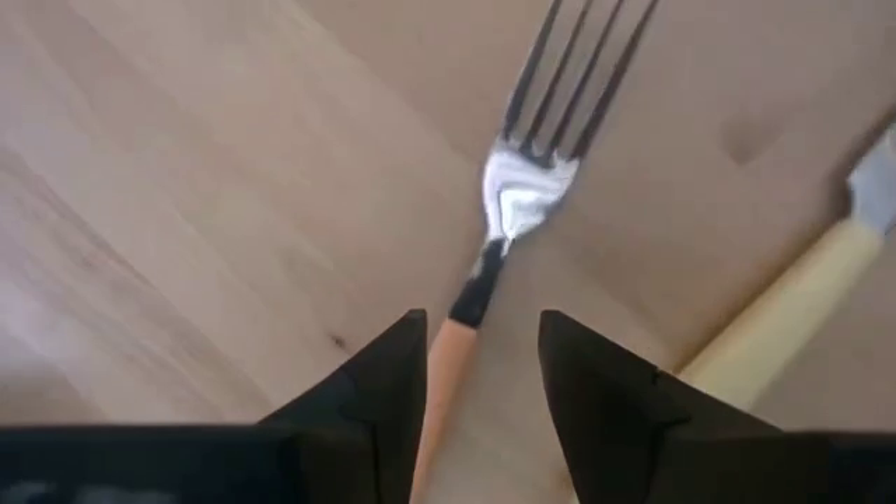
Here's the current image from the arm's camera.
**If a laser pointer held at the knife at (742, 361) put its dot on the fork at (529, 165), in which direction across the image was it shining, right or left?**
left

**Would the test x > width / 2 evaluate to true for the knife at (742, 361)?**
yes

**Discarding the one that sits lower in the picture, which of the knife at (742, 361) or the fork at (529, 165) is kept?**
the fork

